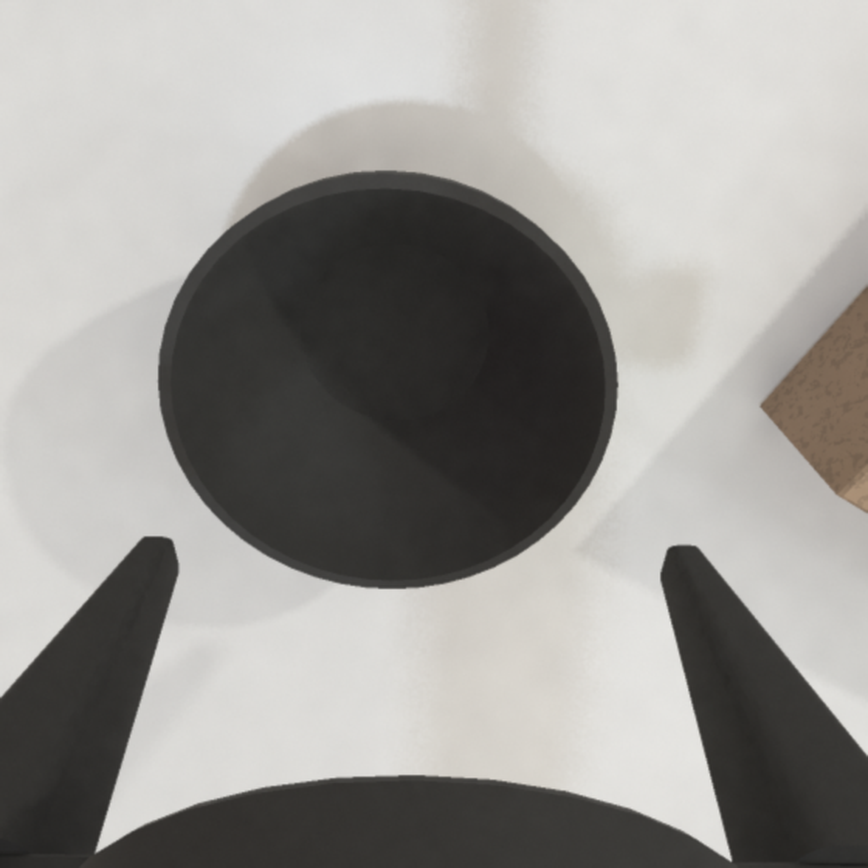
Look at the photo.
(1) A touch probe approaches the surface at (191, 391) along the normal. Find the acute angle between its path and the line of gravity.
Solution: about 77°
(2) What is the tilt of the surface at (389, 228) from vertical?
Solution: about 40°
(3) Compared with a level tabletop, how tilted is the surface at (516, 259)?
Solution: about 60°
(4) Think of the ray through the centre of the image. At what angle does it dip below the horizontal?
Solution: about 62°
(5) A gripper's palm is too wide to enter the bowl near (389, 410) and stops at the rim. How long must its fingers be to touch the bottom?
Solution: about 4.2 centimetres
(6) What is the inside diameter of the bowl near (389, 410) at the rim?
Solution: about 9.0 centimetres
